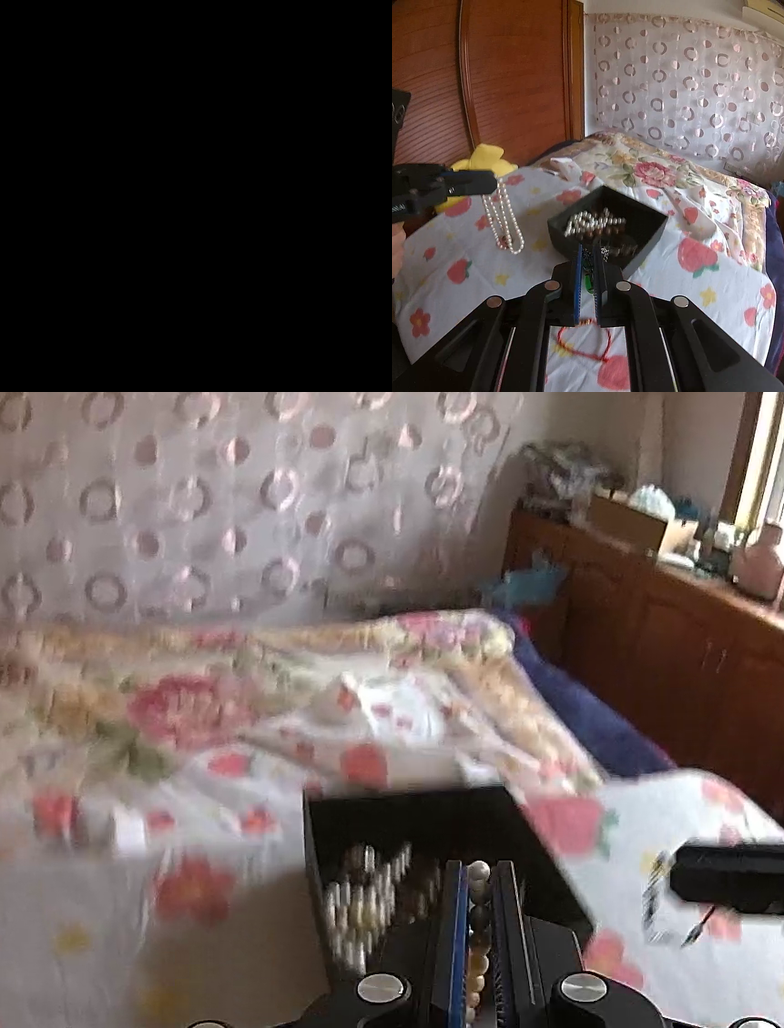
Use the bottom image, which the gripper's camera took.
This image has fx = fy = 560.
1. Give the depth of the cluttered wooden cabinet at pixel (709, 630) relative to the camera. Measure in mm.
1385 mm
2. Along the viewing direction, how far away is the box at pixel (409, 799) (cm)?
33.6 cm
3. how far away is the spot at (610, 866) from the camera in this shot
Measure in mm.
362 mm
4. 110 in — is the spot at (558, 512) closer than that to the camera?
yes
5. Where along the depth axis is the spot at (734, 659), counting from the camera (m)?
1.314 m
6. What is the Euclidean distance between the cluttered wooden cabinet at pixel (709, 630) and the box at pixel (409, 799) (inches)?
54.9 in
